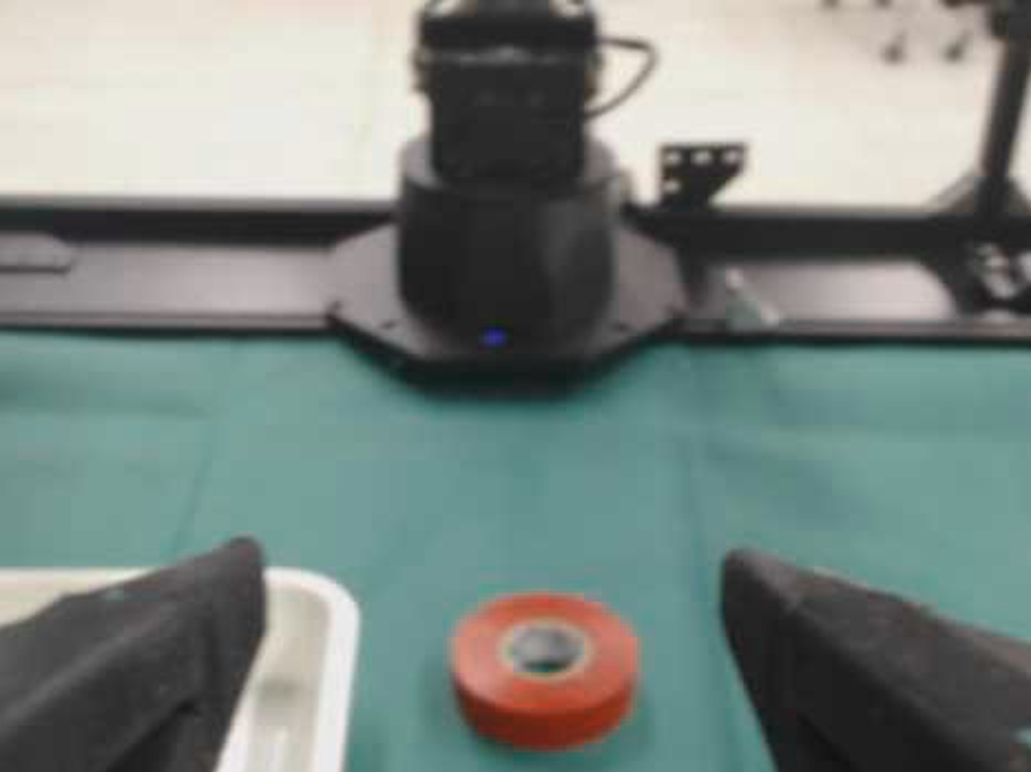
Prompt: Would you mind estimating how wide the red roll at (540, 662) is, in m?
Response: 0.072 metres.

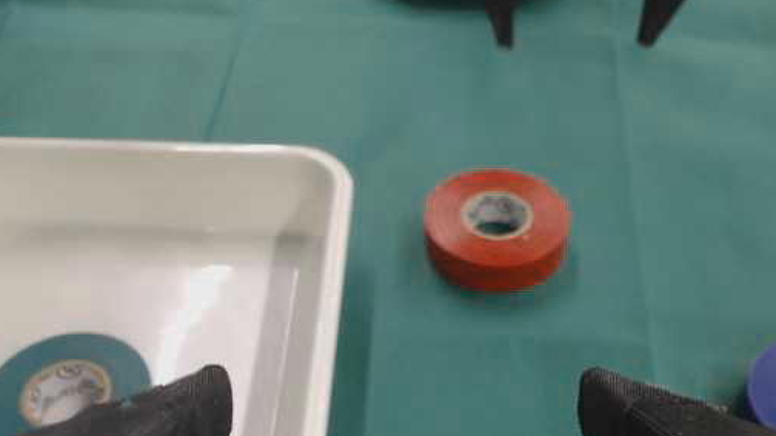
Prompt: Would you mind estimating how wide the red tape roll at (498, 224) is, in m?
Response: 0.073 metres.

